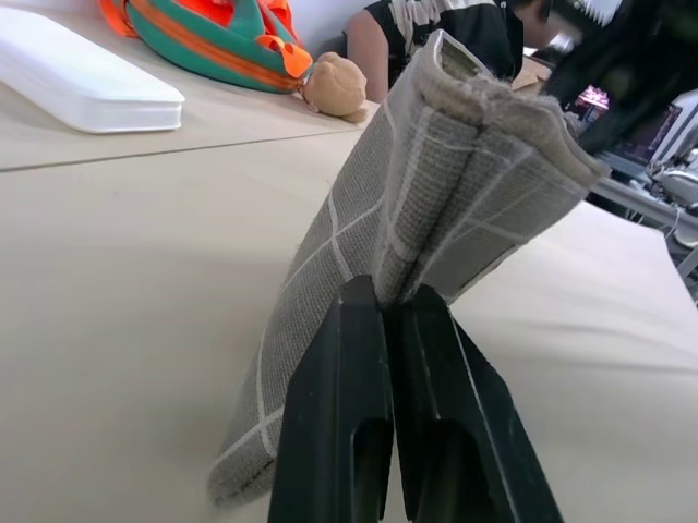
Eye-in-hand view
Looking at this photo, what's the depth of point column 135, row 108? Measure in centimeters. 29.3 cm, roughly.
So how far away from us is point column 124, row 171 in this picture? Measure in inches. I'd say 10.1 in.
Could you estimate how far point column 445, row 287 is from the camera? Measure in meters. Looks like 0.094 m.
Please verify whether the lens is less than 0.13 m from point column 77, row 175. no
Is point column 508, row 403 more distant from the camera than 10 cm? no
